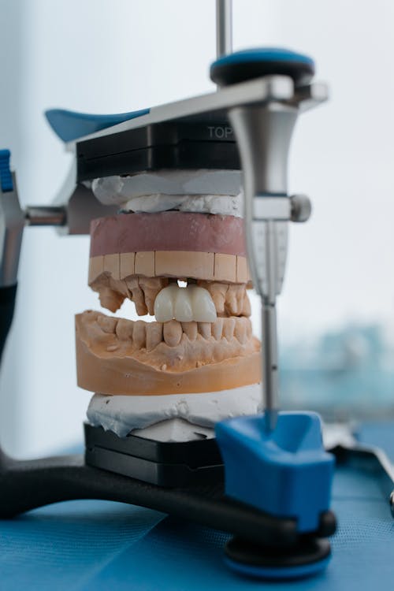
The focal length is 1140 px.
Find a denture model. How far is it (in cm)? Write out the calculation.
Location: (184, 310)
Edges: (165, 194), (168, 440)
Size in the image = √((168 - 165)² + (440 - 194)²) = 246 px
Real size ≈ 9.8 cm
Distance = focal length · real size / size in the image = 1140 · 9.8 / 246 = 45.4 cm
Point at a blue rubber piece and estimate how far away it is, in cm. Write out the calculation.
Location: (278, 466)
Edges: (223, 421), (328, 507)
Size in the image = √((328 - 223)² + (507 - 421)²) = 136 px
Real size ≈ 4.6 cm
Distance = focal length · real size / size in the image = 1140 · 4.6 / 136 = 38.6 cm
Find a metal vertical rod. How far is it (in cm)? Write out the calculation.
Location: (269, 364)
Edges: (265, 298), (271, 432)
Size in the image = √((271 - 265)² + (432 - 298)²) = 134 px
Real size ≈ 4.6 cm
Distance = focal length · real size / size in the image = 1140 · 4.6 / 134 = 39.1 cm
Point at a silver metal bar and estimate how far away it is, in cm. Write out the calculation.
Location: (219, 103)
Edges: (65, 146), (325, 84)
Size in the image = √((325 - 65)² + (146 - 84)²) = 267 px
Real size ≈ 9.2 cm
Distance = focal length · real size / size in the image = 1140 · 9.2 / 267 = 39.3 cm
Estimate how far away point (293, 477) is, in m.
0.380
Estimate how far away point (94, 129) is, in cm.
48.6
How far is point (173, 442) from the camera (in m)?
0.439
